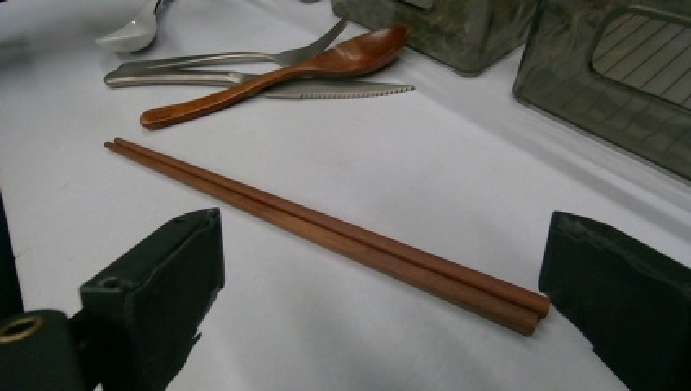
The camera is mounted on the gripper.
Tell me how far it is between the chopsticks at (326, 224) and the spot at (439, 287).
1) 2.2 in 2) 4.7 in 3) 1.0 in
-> 1) 2.2 in
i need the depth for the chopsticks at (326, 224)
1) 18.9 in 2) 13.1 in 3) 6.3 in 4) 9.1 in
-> 3) 6.3 in
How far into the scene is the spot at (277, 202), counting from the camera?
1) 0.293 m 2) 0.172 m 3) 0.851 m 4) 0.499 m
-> 2) 0.172 m
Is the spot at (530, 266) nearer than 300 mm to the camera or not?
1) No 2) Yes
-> 2) Yes
